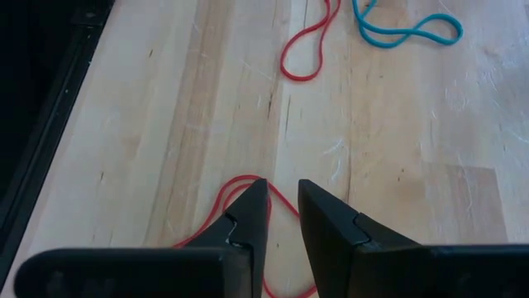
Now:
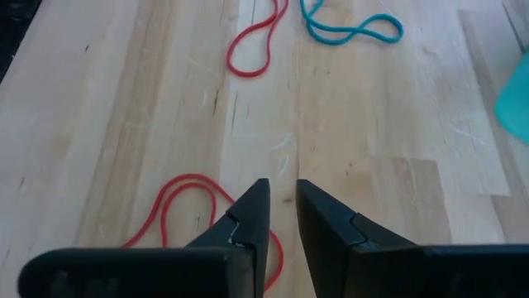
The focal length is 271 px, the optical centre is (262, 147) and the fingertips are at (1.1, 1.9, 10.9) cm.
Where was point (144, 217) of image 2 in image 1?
[205, 214]
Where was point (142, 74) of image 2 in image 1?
[201, 78]
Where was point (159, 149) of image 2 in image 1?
[218, 150]
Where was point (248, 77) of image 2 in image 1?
[301, 81]
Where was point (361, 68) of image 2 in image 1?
[415, 72]
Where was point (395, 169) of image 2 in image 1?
[449, 176]
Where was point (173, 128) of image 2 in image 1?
[231, 130]
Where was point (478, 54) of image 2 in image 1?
out of view
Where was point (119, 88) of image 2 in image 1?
[180, 91]
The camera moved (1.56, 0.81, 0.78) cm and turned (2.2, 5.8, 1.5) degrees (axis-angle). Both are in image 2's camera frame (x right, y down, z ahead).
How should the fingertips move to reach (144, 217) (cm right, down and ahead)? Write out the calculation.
In image 1: (205, 214)
Lens distortion: small
With the camera's turn undone = (205, 214) rotated by (-2.2, -5.8, -1.5) degrees = (177, 229)
Shift in x = 177 - 144 = 33 px
Pixels from centre = 177 - 262 = -85 px
Depth = (focal length · move right - pixels from centre · move ahead) / shift = (271 · 1.56 - (-85) · 0.78) / 33 = (422.76 - (-66.3)) / 33 = 489.06 / 33 = 14.8 cm
Right of the camera = (x - centre x) · depth / focal length = (144 - 262) · 14.8 / 271 = -6.4 cm
Down from the camera = (y - centre y) · depth / focal length = (217 - 147) · 14.8 / 271 = 3.8 cm
Offset = (right, down, depth) - fingertips = (-6.4, 3.8, 14.8) - (1.1, 1.9, 10.9) = (-7.5, 1.9, 3.9) cm
Between the fingers? no
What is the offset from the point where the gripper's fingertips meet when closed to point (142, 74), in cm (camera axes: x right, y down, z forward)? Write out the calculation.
In image 1: (201, 78)
Lens distortion: small
With the camera's turn undone = (201, 78) rotated by (-2.2, -5.8, -1.5) degrees = (170, 89)
Shift in x = 170 - 142 = 28 px
Pixels from centre = 170 - 262 = -92 px
Depth = (focal length · move right - pixels from centre · move ahead) / shift = (271 · 1.56 - (-92) · 0.78) / 28 = (422.76 - (-71.76)) / 28 = 494.52 / 28 = 17.7 cm
Right of the camera = (x - centre x) · depth / focal length = (142 - 262) · 17.7 / 271 = -7.8 cm
Down from the camera = (y - centre y) · depth / focal length = (74 - 147) · 17.7 / 271 = -4.8 cm
Offset = (right, down, depth) - fingertips = (-7.8, -4.8, 17.7) - (1.1, 1.9, 10.9) = (-8.9, -6.7, 6.8) cm
Between the fingers? no
